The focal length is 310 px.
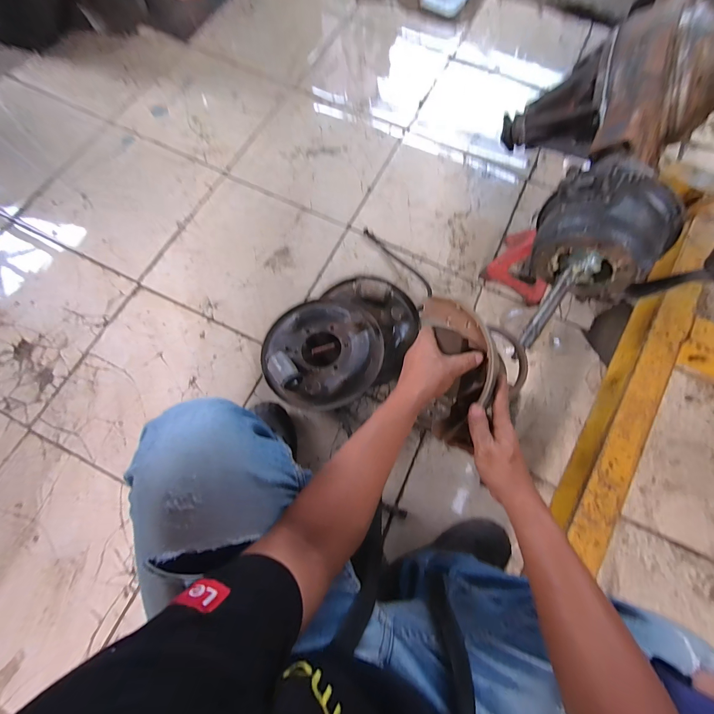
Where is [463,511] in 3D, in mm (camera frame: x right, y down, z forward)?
(229, 333, 677)

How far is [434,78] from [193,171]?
2.762 ft

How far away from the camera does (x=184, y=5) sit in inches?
44.09

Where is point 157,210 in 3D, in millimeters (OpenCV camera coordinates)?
(-561, -411, 883)

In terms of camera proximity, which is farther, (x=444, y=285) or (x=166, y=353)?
(x=444, y=285)

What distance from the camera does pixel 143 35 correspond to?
3.463 feet

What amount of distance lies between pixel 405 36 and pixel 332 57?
0.276m

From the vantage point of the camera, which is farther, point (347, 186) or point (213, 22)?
point (213, 22)

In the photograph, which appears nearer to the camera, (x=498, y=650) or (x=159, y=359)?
(x=498, y=650)

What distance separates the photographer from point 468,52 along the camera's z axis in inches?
42.97

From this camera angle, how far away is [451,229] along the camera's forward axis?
2.953 feet

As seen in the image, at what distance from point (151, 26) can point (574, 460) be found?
1.815 metres

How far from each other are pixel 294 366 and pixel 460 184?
0.750 metres

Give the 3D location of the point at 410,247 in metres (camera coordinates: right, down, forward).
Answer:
(0.151, -0.309, 0.881)

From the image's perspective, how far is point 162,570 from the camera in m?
0.260

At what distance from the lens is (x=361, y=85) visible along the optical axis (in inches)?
40.97

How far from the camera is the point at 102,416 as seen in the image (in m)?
0.713

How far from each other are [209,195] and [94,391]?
602 millimetres

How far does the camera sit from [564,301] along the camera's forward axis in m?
0.835

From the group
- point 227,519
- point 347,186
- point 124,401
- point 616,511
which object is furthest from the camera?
point 347,186

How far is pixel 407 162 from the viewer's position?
957 mm

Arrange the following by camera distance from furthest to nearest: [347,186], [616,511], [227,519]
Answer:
1. [347,186]
2. [616,511]
3. [227,519]

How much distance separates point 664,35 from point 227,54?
117.7 centimetres
